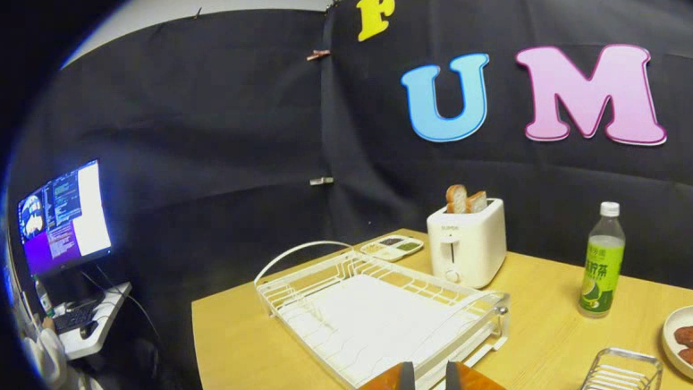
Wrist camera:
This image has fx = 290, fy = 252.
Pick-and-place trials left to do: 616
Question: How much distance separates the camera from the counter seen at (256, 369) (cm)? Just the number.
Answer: 37.5

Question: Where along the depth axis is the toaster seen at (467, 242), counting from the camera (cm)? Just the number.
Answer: 47.1

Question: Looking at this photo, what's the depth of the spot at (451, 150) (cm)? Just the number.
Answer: 80.8

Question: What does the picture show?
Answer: A wooden table holds a white dish rack, a toaster with bread, a drink bottle and a few other items, in front of black fabric with colorful letters.

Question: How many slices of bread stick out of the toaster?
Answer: Two slices

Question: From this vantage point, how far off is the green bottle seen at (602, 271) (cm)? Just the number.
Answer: 28.2

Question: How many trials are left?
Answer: 616 trials

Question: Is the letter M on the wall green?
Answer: No, the letter M is pink.

